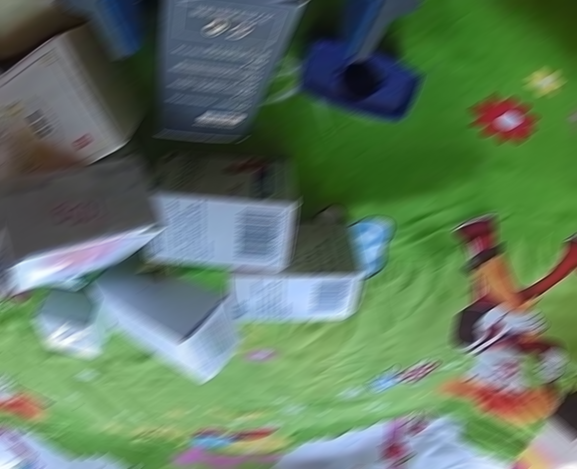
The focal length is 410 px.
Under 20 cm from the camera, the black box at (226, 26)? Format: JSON {"estimate": true}
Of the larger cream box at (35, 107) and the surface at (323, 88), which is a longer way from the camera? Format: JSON {"estimate": "surface at (323, 88)"}
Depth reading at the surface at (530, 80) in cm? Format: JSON {"estimate_cm": 16.6}
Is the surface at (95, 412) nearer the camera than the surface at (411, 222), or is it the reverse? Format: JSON {"estimate": "surface at (411, 222)"}
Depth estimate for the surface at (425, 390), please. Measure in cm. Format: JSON {"estimate_cm": 38.9}
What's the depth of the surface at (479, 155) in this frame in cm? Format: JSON {"estimate_cm": 21.0}
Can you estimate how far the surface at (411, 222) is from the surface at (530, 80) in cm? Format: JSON {"estimate_cm": 10.5}
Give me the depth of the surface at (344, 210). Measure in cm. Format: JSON {"estimate_cm": 22.8}
